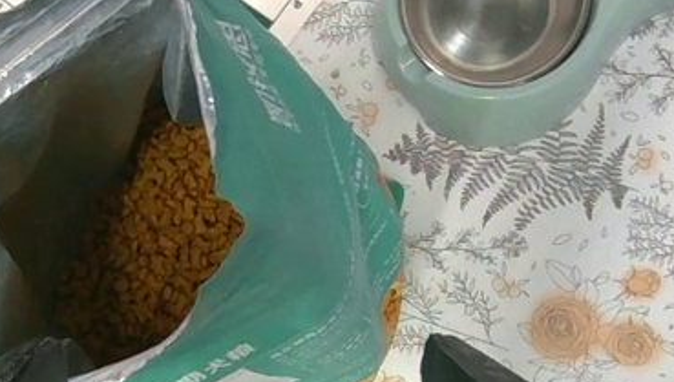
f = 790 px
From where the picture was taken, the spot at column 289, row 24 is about 59.2 cm away.
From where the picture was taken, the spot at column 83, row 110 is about 27.0 cm away.
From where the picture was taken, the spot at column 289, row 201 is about 20.0 cm away.
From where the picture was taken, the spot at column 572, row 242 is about 53.5 cm away.
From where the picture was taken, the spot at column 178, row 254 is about 35.9 cm away.
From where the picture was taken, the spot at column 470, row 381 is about 12.0 cm away.
